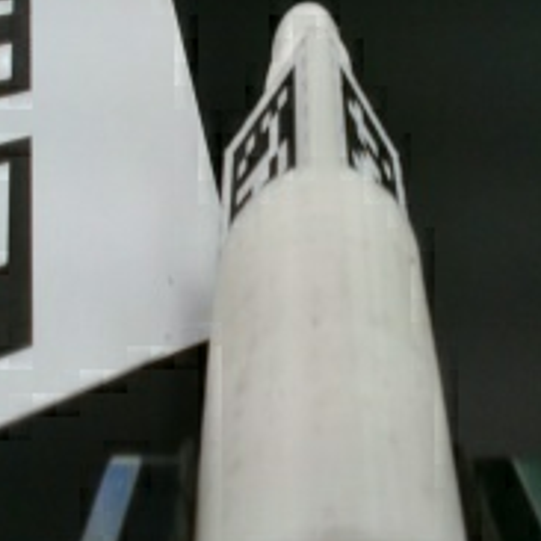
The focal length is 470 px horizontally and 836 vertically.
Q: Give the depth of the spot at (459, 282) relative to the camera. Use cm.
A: About 12.7 centimetres
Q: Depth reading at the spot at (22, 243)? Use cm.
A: About 12.7 centimetres
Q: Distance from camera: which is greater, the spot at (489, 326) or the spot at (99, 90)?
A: The spot at (99, 90)
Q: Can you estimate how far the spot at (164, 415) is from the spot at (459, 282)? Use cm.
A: About 8.1 centimetres
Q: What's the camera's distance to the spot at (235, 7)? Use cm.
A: About 18.1 centimetres
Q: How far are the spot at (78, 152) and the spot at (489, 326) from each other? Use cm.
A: About 12.0 centimetres
